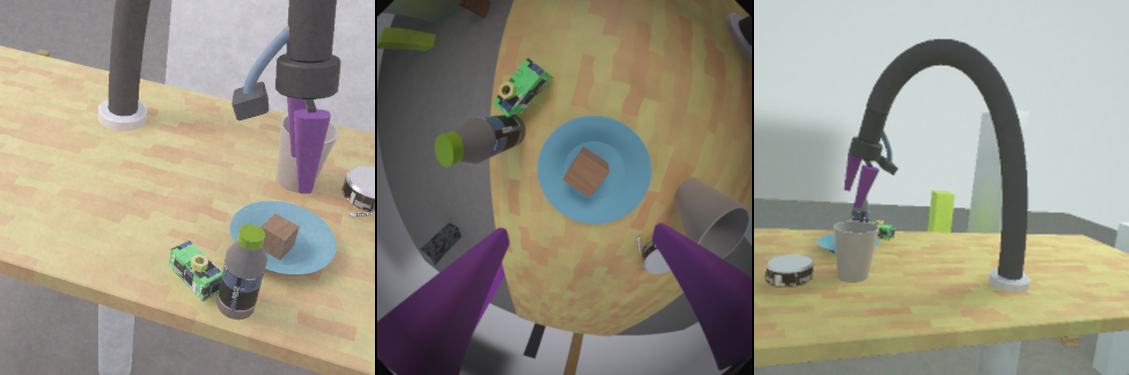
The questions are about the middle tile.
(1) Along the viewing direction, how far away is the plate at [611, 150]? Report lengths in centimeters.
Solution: 19.6
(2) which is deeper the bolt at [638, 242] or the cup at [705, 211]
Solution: bolt
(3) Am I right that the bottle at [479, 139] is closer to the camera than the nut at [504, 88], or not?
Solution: Yes
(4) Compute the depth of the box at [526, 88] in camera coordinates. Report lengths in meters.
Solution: 0.154
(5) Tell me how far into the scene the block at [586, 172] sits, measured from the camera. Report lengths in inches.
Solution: 6.9
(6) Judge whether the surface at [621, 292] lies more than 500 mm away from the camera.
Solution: No
